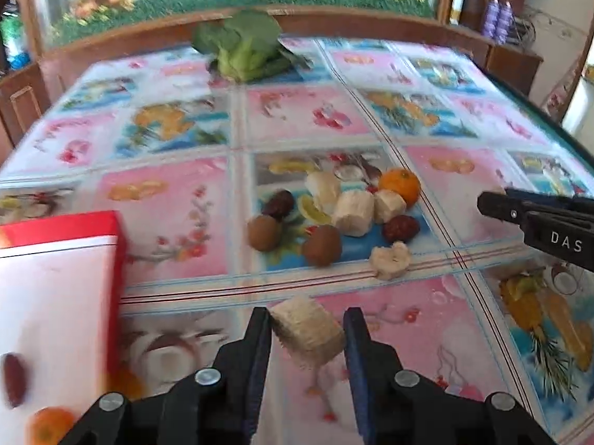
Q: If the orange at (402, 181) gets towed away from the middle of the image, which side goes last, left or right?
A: Left.
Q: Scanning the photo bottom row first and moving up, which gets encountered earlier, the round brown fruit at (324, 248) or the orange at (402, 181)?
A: The round brown fruit.
